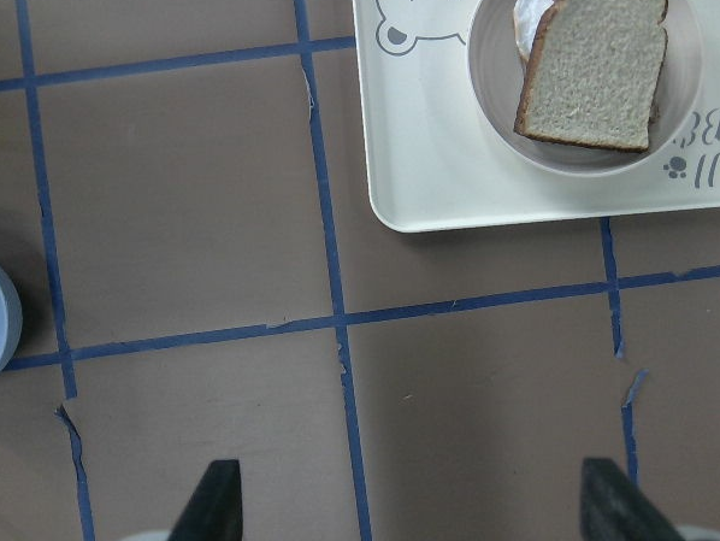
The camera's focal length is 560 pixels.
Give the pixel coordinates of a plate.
491,65

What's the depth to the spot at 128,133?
Approx. 484 mm

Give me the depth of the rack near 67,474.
Not in view

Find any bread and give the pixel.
595,65

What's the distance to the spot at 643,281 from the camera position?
Approx. 479 mm

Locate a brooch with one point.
Not in the image

